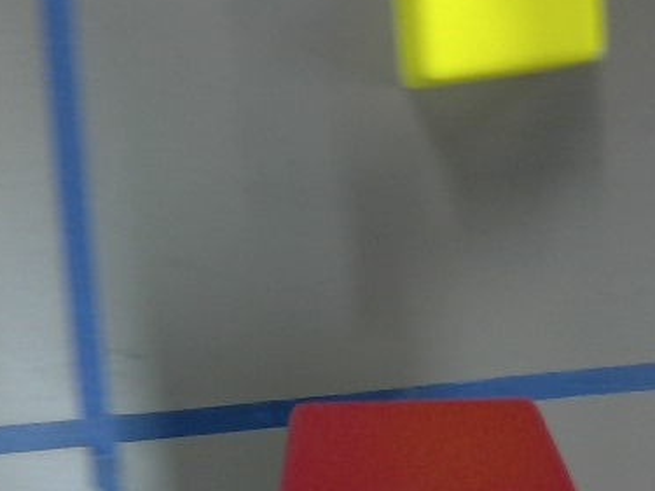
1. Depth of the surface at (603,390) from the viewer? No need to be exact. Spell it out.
twenty-eight centimetres
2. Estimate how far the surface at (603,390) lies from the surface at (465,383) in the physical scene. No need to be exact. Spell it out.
five centimetres
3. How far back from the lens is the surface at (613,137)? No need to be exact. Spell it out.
twenty-seven centimetres
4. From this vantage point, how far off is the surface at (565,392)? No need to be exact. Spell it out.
twenty-eight centimetres
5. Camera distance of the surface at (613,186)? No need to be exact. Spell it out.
twenty-seven centimetres
